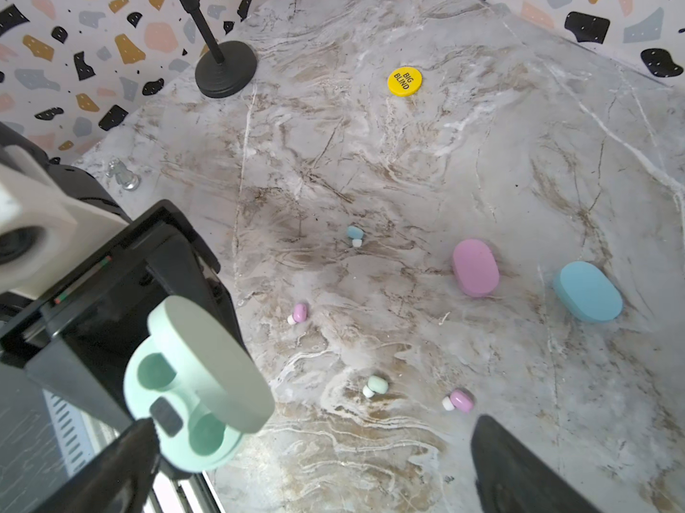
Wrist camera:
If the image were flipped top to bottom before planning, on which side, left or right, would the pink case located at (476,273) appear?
right
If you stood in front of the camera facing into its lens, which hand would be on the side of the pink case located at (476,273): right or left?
left
